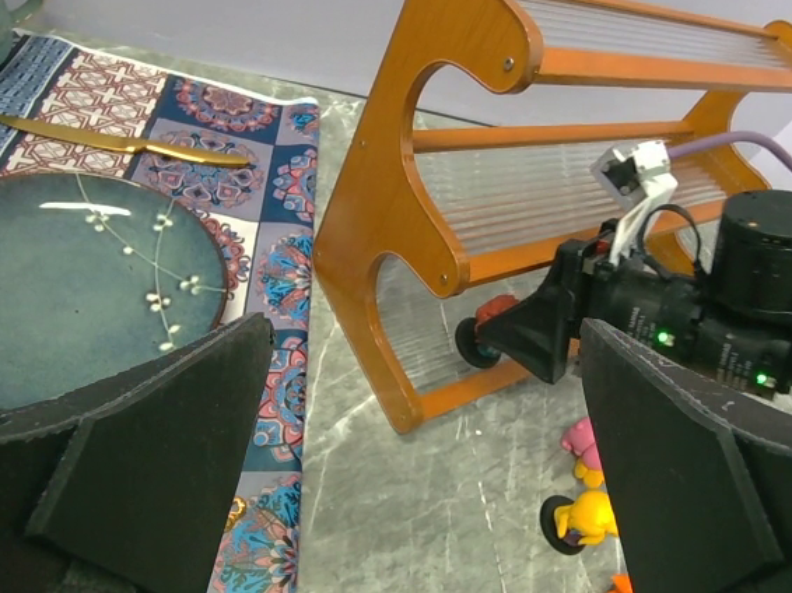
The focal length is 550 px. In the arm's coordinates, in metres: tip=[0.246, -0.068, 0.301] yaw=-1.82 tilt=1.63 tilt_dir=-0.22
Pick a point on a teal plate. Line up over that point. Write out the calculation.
Teal plate: at (114, 274)
Where the gripper would land: (252, 577)
Offset right in the picture ≈ -0.156 m
Offset up in the picture ≈ 0.189 m
Picture right, in the arm's axes = (cos(yaw), sin(yaw)) = (cos(-1.82), sin(-1.82)) = (-0.247, -0.969)
Picture up, in the arm's axes = (-sin(yaw), cos(yaw)) = (0.969, -0.247)
Move = offset right * picture right + offset up * picture up = -0.156 * (-0.247, -0.969) + 0.189 * (0.969, -0.247) = (0.222, 0.104) m
New position = tip + move = (0.246, -0.068) + (0.222, 0.104) = (0.468, 0.036) m
Distance to move = sqrt(0.222^2 + 0.104^2) = 0.245 m
Already lined up (within 0.02 m)? 0.245 >= 0.02, so no
